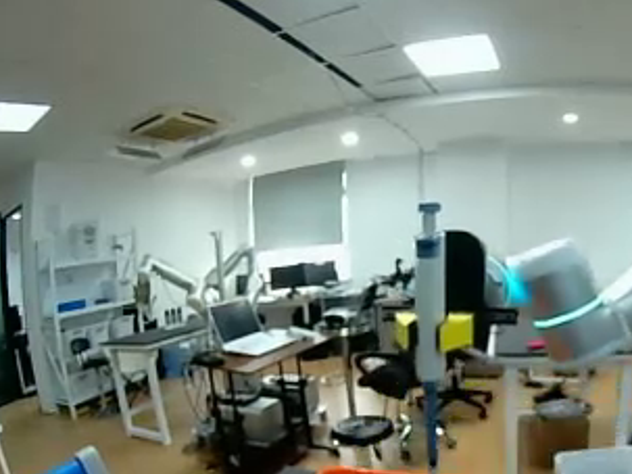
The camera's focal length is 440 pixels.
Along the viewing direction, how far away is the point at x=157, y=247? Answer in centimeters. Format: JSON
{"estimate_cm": 547.7}
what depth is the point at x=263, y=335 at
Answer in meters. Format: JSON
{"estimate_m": 2.557}
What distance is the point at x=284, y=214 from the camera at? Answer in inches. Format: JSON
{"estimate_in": 257.0}
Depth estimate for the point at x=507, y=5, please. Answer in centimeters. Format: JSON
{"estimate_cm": 219.6}
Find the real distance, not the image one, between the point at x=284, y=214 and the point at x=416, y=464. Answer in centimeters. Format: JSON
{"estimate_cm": 473.1}
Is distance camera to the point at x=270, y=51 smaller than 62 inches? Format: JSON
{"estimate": false}
